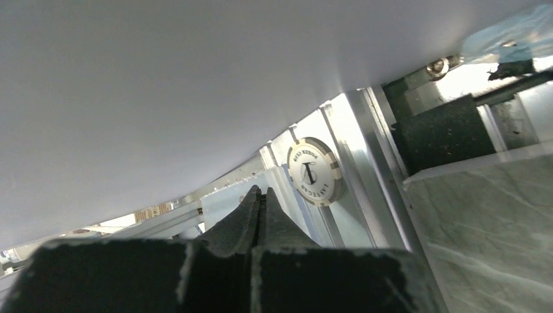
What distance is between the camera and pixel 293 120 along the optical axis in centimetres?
15.4

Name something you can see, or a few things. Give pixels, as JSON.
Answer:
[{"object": "wall", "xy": [195, 78]}]

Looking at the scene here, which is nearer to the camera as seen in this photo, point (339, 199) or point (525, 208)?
point (525, 208)

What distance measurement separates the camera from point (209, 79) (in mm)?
77

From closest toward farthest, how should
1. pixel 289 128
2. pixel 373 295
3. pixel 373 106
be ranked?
1. pixel 373 295
2. pixel 373 106
3. pixel 289 128

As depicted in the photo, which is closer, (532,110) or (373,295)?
(373,295)

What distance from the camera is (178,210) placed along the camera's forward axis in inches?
13.96

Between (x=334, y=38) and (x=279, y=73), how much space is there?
0.019 m

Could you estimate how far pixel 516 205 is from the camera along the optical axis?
0.089 m

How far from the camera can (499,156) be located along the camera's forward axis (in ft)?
0.322

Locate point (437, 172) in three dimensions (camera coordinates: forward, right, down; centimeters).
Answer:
(11.1, 6.4, 0.6)

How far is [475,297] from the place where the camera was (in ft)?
0.356

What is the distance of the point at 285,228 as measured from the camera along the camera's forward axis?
8.8 centimetres

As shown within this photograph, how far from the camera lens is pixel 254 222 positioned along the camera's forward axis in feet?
0.307

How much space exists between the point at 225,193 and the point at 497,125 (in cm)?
21.3

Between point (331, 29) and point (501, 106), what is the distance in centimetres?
7.5

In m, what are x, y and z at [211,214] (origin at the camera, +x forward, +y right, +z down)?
(0.317, -0.072, 0.063)
